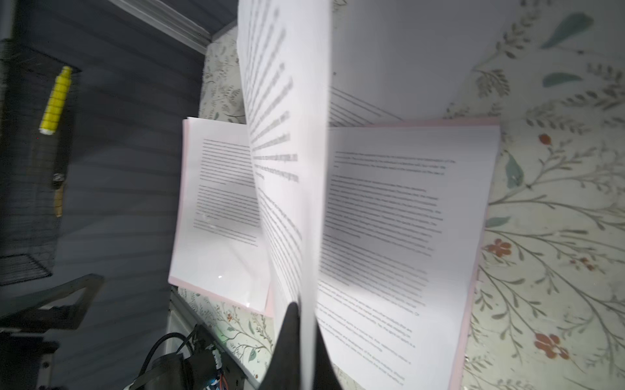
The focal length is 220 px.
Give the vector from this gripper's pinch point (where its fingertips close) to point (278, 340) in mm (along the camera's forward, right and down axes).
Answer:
(-23, -6, -5)

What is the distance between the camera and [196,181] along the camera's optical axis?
0.424 meters

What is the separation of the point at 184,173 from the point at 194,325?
40.1cm

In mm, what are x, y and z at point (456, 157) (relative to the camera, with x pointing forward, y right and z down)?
(226, 160, -32)

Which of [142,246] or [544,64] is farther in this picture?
[142,246]

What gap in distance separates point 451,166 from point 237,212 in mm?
329

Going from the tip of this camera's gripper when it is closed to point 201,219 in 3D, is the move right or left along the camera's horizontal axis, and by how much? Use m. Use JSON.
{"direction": "left", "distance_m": 0.193}

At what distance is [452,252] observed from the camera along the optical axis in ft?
0.733

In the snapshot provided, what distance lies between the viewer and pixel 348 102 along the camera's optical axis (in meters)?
0.321

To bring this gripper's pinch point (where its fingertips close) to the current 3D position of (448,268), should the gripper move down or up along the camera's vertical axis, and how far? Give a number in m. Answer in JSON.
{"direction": "down", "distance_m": 0.025}

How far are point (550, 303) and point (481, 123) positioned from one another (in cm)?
15.5

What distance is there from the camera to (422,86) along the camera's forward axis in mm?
256

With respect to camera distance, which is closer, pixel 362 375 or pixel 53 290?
pixel 53 290

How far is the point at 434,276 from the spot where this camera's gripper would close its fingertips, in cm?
20.1

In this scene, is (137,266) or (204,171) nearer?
(204,171)

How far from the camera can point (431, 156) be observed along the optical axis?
24.2 cm

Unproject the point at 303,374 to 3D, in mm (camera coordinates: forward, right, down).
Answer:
(64, 1, 51)

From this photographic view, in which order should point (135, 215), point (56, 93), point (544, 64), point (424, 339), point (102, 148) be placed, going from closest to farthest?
point (544, 64) → point (424, 339) → point (56, 93) → point (102, 148) → point (135, 215)

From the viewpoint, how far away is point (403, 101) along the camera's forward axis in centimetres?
26.9

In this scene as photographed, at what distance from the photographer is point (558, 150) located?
0.184 m

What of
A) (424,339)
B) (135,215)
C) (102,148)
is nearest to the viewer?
(424,339)

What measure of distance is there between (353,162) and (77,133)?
0.637m

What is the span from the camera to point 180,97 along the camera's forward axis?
663 millimetres

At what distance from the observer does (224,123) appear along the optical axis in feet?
1.306

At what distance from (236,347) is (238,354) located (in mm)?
13

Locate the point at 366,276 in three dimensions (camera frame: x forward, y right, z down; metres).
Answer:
(0.280, 0.083, 0.104)

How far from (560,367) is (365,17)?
407mm
